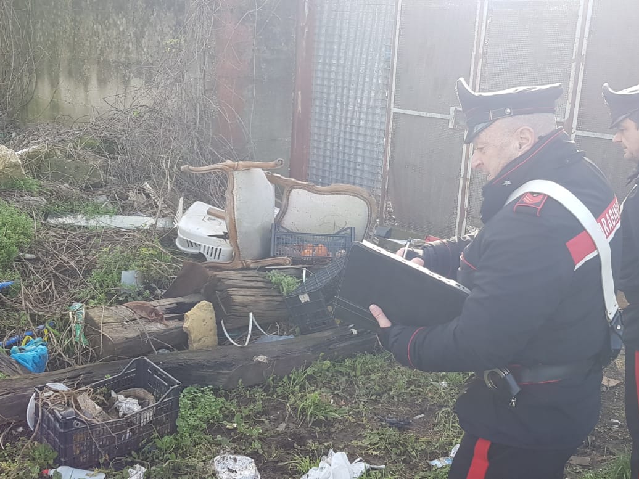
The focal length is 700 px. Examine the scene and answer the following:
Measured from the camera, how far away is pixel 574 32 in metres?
5.64

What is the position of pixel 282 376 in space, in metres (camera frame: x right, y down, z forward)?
(-0.23, 0.88, 4.48)

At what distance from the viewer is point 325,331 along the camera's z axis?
15.9 feet

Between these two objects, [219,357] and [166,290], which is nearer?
[219,357]

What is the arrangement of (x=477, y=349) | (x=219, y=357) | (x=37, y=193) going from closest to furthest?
(x=477, y=349), (x=219, y=357), (x=37, y=193)

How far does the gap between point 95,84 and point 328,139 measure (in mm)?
3667

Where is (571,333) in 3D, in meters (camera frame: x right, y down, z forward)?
(0.79, 0.29, 2.13)

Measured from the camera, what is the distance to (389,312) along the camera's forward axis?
2.38m

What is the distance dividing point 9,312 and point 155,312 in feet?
3.14

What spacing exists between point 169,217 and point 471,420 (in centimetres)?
496

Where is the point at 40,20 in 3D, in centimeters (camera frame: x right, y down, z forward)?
(-391, -309, 1019)

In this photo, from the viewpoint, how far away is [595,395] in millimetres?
2332

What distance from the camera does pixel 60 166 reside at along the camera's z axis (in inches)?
297

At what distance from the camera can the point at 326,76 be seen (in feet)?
25.7

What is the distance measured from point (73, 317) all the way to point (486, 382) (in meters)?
3.15

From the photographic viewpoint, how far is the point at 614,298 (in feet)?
7.15

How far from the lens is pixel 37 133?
880 cm

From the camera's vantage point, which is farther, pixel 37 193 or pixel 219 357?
pixel 37 193

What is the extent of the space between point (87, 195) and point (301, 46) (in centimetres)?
284

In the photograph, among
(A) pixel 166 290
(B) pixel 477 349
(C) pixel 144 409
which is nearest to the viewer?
(B) pixel 477 349

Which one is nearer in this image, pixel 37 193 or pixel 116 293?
pixel 116 293

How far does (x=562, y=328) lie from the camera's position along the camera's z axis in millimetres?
2121

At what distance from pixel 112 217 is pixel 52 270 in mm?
1360
